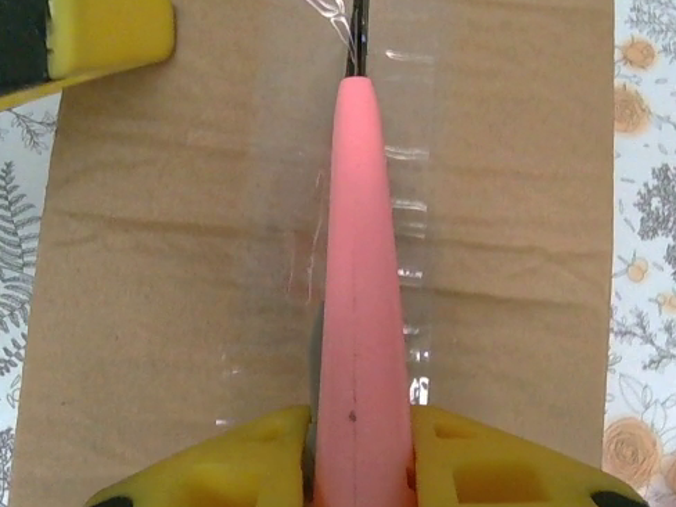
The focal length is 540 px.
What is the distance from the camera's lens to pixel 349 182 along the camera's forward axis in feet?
0.33

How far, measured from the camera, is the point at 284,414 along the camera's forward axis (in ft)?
0.29

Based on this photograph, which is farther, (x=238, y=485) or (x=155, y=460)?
(x=155, y=460)

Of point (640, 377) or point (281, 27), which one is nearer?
point (281, 27)

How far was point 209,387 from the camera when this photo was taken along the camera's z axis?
0.411 ft

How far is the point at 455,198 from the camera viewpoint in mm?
133

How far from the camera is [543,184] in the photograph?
136 millimetres

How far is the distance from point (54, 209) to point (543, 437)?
126mm

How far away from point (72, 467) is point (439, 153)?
0.363 ft

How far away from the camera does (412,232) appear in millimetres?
131

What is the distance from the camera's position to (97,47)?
104mm

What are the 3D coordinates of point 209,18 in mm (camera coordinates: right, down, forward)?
(-31, -57, 130)

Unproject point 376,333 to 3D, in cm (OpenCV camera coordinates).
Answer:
(0.6, 1.2, 8.0)

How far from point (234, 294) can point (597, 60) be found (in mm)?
112

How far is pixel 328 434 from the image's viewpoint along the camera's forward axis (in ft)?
0.24

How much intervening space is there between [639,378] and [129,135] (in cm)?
31.0

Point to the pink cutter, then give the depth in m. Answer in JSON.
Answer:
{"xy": [363, 284], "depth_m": 0.085}

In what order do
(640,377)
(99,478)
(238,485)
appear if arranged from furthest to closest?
(640,377) → (99,478) → (238,485)

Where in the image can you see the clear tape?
[322, 104]
